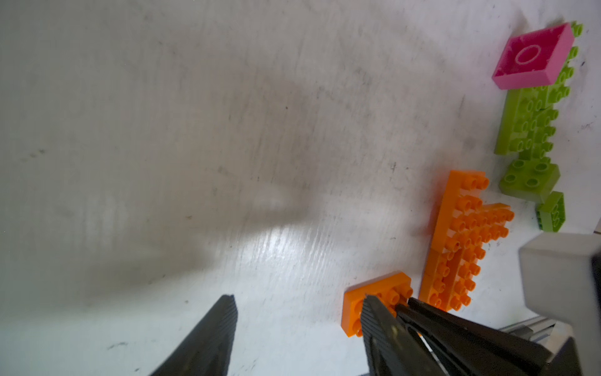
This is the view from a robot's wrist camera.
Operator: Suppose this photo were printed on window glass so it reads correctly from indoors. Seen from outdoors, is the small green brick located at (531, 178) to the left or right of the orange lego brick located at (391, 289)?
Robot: Left.
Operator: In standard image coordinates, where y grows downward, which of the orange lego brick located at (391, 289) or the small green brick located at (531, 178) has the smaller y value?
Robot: The small green brick.
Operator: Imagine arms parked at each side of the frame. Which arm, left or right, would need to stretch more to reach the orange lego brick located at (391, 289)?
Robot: Left.
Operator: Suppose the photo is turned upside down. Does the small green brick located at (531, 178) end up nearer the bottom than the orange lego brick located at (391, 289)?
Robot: Yes.
